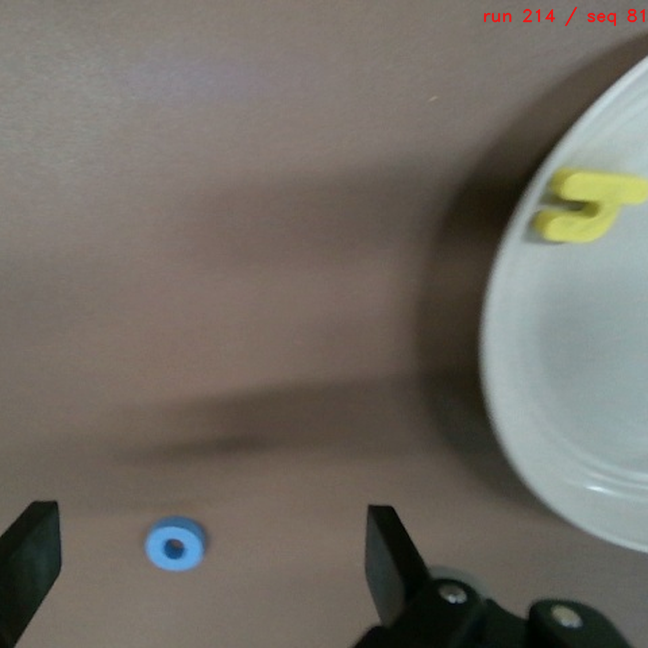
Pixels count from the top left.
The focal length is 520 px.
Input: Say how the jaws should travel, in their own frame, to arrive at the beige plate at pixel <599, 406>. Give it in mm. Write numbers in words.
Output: one hundred forty-eight millimetres to the right, then twenty-three millimetres up, then forty-one millimetres forward
